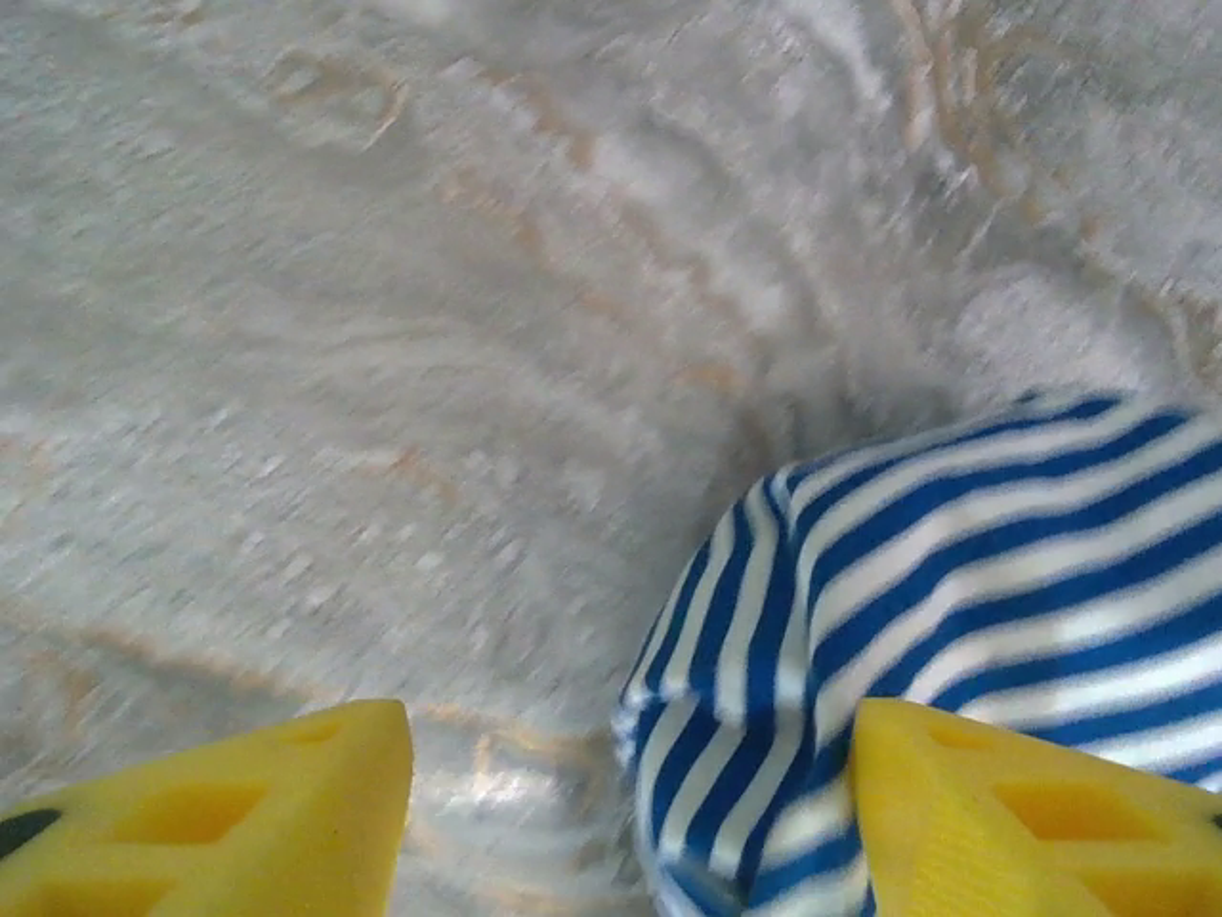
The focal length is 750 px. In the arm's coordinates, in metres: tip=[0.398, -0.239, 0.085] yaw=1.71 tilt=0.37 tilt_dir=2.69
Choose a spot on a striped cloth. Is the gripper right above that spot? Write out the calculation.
Striped cloth: at (1012, 572)
Spot straight below the gripper: (563, 586)
Offset right in the picture ≈ 0.065 m
Offset up in the picture ≈ 0.014 m
Picture right, in the arm's axes = (cos(yaw), sin(yaw)) = (cos(1.71), sin(1.71)) = (-0.139, 0.990)
Picture up, in the arm's axes = (-sin(yaw), cos(yaw)) = (-0.990, -0.139)
Move = offset right * picture right + offset up * picture up = 0.065 * (-0.139, 0.990) + 0.014 * (-0.990, -0.139) = (-0.023, 0.062) m
Goal = tip + move = (0.398, -0.239) + (-0.023, 0.062) = (0.375, -0.177) m
Length of the move = sqrt((-0.023)^2 + 0.062^2) = 0.066 m
Lined up (within 0.02 m)? 0.066 >= 0.02, so no
